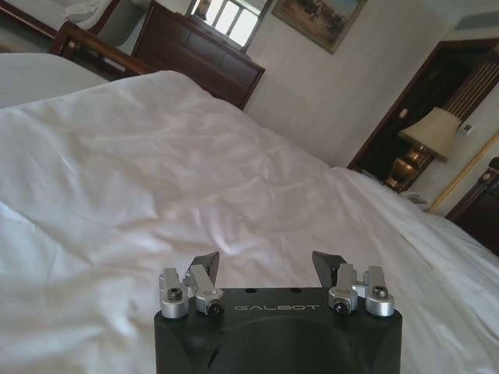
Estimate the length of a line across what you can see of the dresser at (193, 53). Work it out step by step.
Real span ≈ 115.6 cm
Edges: (142, 29), (256, 83)
Apparent span = sqrt((256 - 142)^2 + (83 - 29)^2) = 126 px
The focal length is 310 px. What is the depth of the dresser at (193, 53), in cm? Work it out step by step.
Depth = focal length * real span / apparent span = 310 * 115.6 / 126 = 284.4 cm
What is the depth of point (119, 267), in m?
0.32
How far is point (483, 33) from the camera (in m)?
2.81
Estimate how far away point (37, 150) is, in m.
0.35
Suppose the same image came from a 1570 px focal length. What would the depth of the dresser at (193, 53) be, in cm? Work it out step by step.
Depth = focal length * real span / apparent span = 1570 * 115.6 / 126 = 1440.4 cm
